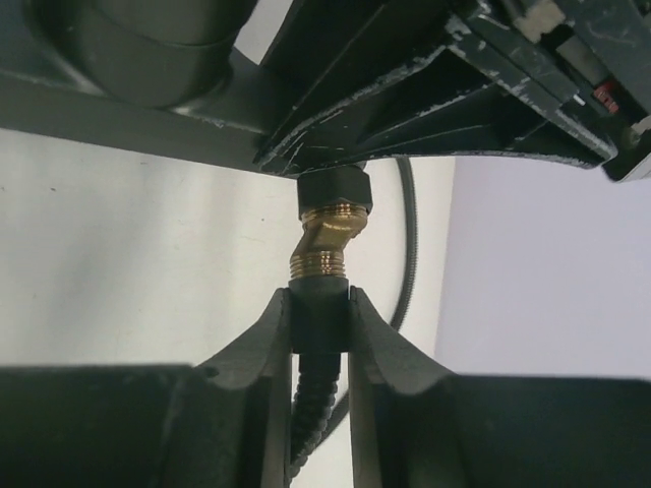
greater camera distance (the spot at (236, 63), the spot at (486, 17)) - The spot at (236, 63).
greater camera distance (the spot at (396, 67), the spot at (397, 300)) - The spot at (397, 300).
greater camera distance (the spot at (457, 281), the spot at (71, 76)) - The spot at (457, 281).
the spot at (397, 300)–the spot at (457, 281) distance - 191 mm.
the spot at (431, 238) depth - 583 mm.
